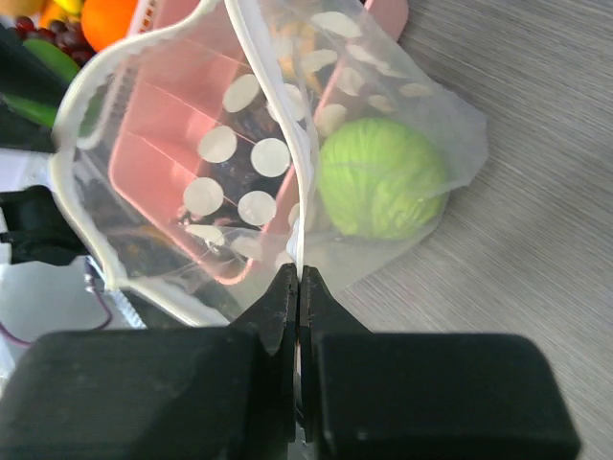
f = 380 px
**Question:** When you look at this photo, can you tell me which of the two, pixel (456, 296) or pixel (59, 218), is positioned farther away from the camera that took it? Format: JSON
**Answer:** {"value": "pixel (59, 218)"}

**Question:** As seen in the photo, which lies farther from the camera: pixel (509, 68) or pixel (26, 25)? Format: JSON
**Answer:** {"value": "pixel (26, 25)"}

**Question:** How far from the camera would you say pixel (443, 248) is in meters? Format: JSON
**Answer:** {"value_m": 0.319}

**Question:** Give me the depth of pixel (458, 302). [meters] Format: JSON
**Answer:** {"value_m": 0.313}

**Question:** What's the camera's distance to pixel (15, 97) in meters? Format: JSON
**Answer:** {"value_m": 0.207}

